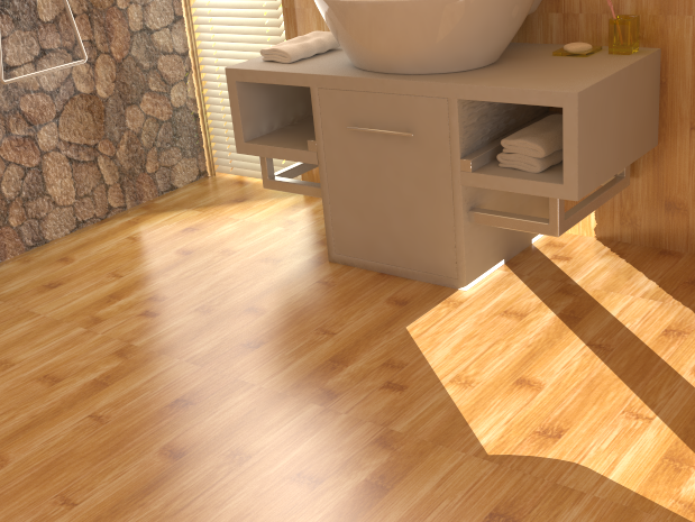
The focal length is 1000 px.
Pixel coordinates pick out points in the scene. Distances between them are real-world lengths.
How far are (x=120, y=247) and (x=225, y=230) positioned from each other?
348 millimetres

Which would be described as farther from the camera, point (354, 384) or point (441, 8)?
point (441, 8)

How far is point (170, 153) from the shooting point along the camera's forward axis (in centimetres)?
371

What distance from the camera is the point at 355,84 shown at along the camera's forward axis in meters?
2.69

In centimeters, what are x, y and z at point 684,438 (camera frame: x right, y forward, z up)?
(67, 198, -35)

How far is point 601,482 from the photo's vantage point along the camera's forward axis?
187cm

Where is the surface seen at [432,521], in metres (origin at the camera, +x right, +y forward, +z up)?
(0.16, 1.81, -0.47)

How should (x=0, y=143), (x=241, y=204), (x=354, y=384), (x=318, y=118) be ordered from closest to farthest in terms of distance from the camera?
(x=354, y=384), (x=318, y=118), (x=0, y=143), (x=241, y=204)

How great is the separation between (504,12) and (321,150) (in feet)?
2.14

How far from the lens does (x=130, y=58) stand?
349 cm

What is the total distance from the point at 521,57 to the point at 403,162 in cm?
43

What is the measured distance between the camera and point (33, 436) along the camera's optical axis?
2.21 meters

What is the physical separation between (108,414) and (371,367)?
620 mm

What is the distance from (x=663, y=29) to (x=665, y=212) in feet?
1.67

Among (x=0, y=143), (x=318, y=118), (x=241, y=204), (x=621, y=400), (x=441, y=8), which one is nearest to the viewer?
(x=621, y=400)

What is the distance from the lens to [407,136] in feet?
8.70

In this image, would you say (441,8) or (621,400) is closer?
(621,400)

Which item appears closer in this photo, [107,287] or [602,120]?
[602,120]

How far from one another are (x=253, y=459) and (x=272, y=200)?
1.66 m

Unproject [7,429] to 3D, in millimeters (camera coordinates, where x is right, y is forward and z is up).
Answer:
(-774, 2250, -383)

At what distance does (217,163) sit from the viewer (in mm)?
3884

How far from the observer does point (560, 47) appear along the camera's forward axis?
9.14 ft

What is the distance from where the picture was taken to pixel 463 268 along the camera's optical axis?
2695 mm
